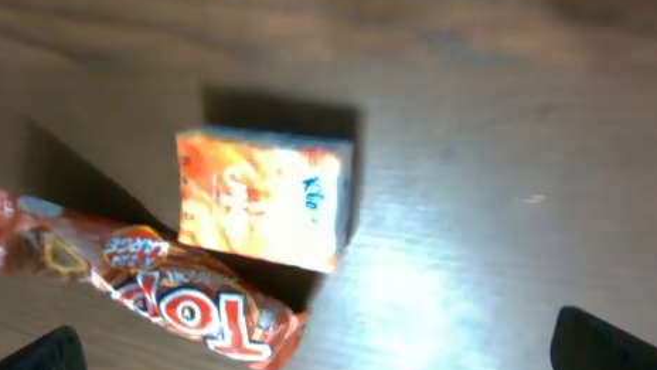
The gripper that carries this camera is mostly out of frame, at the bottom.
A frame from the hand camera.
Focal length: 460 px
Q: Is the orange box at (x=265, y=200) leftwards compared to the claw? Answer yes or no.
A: Yes.
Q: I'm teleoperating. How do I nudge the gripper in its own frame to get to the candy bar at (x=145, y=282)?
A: Left: 3.2 in, down: 2.6 in and forward: 4.5 in.
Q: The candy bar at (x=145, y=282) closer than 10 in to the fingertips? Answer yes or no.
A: Yes.
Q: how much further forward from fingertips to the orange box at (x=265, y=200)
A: 3.6 in.
